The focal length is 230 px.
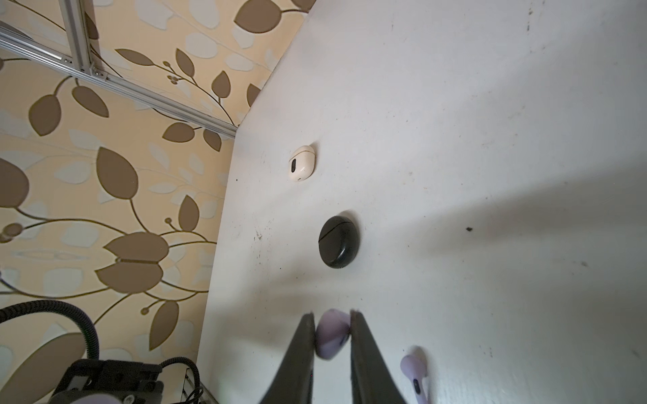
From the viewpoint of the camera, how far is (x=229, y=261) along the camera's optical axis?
0.546 m

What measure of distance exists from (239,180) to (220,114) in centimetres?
33.0

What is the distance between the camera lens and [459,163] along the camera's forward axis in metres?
0.165

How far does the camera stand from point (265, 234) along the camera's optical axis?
1.354 ft

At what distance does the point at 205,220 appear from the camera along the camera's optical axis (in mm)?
752

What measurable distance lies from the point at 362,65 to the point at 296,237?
9.13 inches

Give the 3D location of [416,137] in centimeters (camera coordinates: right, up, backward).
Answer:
(7.4, 4.8, -19.9)

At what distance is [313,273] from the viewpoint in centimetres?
27.3

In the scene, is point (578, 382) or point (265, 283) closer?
point (578, 382)

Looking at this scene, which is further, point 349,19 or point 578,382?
point 349,19

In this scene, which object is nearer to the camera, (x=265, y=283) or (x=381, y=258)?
(x=381, y=258)

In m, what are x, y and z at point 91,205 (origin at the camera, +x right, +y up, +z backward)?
(-0.628, -0.025, -0.591)

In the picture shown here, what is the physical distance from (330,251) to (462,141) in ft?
0.471

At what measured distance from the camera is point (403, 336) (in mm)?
168

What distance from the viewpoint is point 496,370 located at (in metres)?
0.124

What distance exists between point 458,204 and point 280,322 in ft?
0.876

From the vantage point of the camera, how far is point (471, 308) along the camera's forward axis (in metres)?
0.139
